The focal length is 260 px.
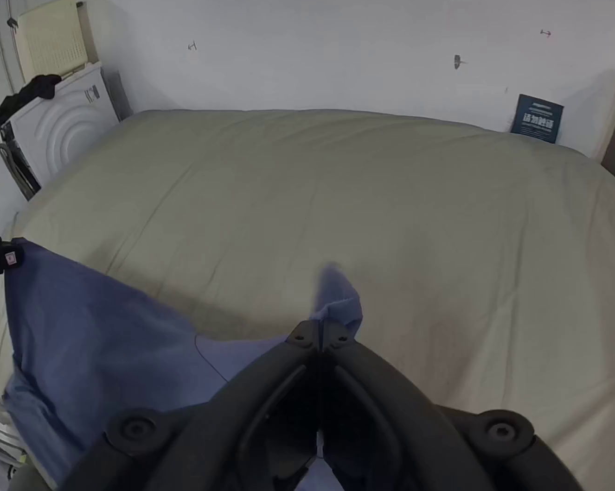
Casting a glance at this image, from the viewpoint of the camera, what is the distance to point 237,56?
30.45 inches

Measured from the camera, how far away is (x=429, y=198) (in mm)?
434

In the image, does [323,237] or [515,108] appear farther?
[515,108]

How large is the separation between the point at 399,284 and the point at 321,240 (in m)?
0.14

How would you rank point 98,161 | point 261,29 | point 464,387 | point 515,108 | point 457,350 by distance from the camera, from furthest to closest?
point 98,161 → point 261,29 → point 515,108 → point 457,350 → point 464,387

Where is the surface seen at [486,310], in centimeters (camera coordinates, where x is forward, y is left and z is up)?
(28.5, -22.9, -9.2)

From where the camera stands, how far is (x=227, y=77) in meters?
0.85

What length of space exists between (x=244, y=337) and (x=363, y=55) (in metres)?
0.81

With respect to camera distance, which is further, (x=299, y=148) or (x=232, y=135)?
(x=232, y=135)

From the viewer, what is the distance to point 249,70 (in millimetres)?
808

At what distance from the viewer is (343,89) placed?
75.4 cm

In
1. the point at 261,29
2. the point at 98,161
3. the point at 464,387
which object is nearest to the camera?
the point at 464,387

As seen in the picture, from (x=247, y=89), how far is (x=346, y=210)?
0.75 meters

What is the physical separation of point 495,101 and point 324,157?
0.59 m

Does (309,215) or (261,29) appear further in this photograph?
(261,29)

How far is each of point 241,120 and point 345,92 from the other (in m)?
0.36

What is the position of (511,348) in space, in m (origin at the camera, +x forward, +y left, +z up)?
(0.246, -0.245, -0.137)

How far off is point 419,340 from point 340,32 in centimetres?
82.3

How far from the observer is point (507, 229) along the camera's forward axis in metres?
0.36

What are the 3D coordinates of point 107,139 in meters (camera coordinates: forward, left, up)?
(0.871, 0.880, 0.421)

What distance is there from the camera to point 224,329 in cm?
32.5

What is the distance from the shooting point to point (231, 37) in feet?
2.37

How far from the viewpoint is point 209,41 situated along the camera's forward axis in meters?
0.75
